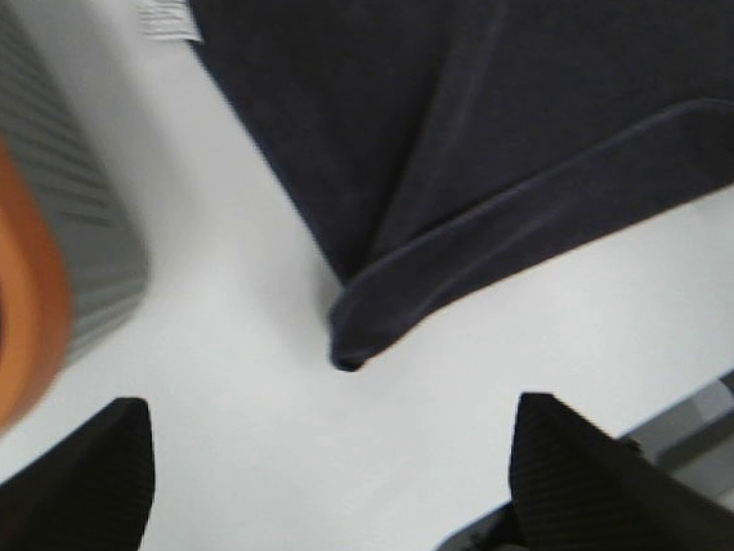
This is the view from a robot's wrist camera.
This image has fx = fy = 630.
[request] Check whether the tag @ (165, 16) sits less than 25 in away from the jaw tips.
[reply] Yep
